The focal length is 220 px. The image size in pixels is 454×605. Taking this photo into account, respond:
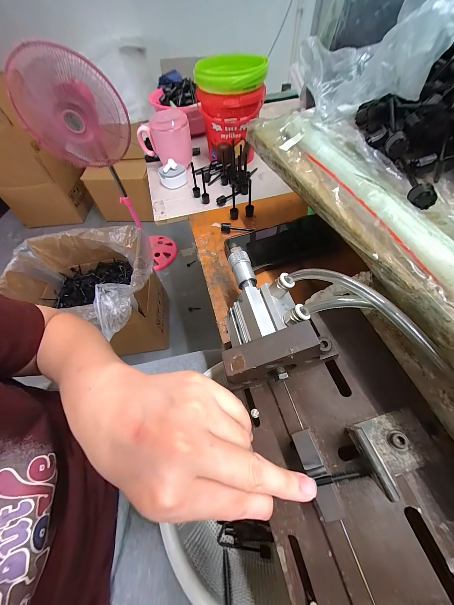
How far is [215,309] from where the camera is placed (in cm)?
29.6

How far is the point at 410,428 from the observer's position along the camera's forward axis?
0.159 meters

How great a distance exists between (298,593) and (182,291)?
1.114 metres

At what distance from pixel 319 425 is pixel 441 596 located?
0.330ft

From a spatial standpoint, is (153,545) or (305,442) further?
(153,545)

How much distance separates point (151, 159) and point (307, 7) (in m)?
1.429

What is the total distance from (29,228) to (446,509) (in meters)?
2.241

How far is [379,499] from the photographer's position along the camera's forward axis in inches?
6.00

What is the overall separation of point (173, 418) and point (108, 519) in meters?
0.284

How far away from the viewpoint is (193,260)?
50.73 inches

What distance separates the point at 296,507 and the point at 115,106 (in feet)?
3.613

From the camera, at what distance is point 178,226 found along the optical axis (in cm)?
141.9

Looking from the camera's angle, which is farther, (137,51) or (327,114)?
(137,51)

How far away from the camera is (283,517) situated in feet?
0.544

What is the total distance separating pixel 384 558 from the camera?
14.1 cm

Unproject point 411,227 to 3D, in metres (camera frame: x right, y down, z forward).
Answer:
(0.121, -0.049, 0.142)

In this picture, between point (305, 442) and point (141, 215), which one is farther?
point (141, 215)

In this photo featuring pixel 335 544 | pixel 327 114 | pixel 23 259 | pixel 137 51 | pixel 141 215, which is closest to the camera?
pixel 335 544

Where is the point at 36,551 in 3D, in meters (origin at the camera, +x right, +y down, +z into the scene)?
(-0.147, 0.192, 0.167)

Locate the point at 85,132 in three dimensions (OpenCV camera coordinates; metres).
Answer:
(-0.479, -0.577, 0.733)

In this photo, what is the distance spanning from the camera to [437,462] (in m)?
0.150

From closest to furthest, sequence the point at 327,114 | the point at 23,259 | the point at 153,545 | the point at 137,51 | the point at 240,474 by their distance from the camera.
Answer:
the point at 240,474 < the point at 327,114 < the point at 153,545 < the point at 23,259 < the point at 137,51

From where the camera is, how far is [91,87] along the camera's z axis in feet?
2.258
